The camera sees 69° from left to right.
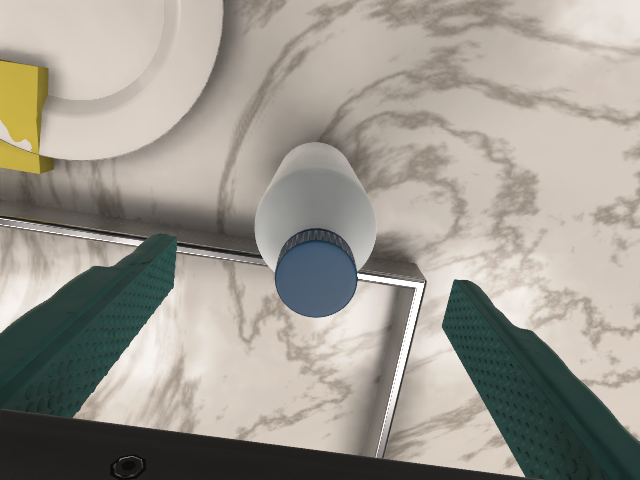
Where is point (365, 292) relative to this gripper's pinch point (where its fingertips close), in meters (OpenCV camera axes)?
(0.049, 0.034, 0.265)

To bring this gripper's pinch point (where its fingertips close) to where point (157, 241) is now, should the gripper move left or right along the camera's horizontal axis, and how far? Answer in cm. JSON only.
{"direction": "left", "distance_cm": 6.2}

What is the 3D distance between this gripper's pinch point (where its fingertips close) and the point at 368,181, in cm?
24.9

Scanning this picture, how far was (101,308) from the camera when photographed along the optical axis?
0.427 ft

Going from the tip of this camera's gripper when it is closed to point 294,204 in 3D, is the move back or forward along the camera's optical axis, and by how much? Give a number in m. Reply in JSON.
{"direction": "forward", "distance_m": 0.026}

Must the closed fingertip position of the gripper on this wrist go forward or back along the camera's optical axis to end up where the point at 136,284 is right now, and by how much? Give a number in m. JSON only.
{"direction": "back", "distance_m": 0.054}

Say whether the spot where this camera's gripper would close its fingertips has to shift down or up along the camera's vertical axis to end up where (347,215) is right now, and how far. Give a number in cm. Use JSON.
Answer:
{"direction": "up", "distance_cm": 3.1}

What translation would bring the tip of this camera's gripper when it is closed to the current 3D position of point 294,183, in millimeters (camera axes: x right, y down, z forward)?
(-11, -49, 39)

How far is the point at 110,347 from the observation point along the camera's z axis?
14.0 centimetres

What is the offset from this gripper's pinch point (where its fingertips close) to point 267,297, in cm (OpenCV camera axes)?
(-5.0, 3.9, 26.5)

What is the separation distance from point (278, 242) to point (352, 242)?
3.6cm

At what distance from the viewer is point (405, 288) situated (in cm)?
45.1

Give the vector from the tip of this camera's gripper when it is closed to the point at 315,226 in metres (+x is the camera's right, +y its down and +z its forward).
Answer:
(0.001, -0.025, 0.009)

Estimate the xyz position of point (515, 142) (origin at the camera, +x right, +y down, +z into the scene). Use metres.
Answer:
(0.180, -0.090, 0.432)

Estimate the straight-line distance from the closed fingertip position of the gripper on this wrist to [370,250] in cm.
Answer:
6.3

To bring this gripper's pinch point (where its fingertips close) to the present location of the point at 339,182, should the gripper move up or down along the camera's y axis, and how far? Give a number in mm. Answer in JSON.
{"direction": "up", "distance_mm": 49}

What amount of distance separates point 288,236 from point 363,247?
4.4 centimetres

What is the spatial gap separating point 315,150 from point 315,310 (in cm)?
18.4

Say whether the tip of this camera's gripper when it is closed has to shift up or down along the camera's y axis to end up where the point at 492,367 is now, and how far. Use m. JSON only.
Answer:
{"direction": "down", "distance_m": 0.024}

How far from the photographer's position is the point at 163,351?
19.21 inches
